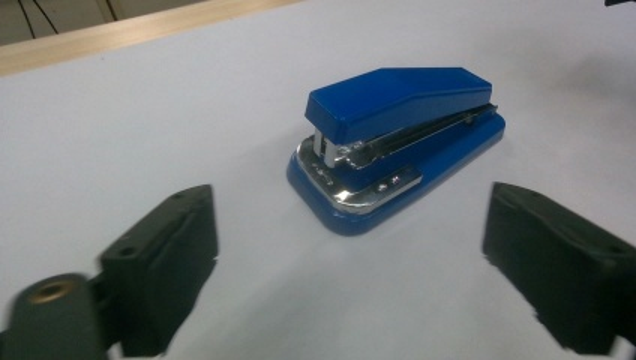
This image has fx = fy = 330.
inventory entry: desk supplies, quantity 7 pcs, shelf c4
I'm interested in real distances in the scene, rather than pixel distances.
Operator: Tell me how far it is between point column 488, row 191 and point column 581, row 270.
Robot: About 12 centimetres.
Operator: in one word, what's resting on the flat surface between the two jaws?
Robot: stapler
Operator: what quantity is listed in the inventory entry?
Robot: the listed quantity is 7 pcs.
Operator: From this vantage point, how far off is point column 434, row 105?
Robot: About 15 centimetres.
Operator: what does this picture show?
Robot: it shows a blue stapler with shiny metal parts on a white surface, with dark gripper fingers at both sides.
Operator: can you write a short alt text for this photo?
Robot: a blue stapler sits on a white surface between two dark gripper fingers.
